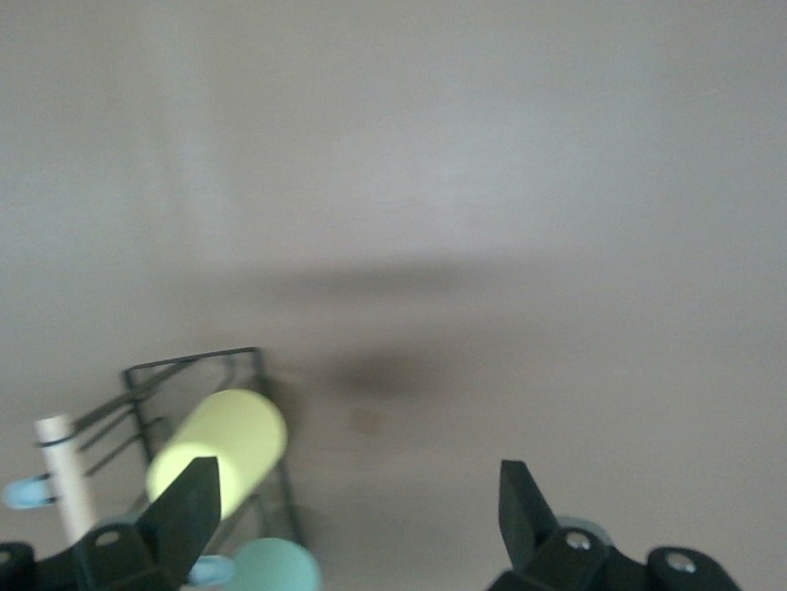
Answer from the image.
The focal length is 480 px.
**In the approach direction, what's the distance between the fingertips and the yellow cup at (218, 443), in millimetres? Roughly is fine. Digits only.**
151

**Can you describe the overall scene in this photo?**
A black wire rack holding pastel-coloured cylindrical objects, including a pale yellow one and a teal one, sits against a plain greyish surface. Two dark gripper fingers reach in from the bottom edge. The image is somewhat blurry, with soft shadows on the surface near the rack.

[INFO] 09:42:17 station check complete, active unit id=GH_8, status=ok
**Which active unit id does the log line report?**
GH_8

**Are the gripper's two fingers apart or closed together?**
They are apart, with an open gap between them.

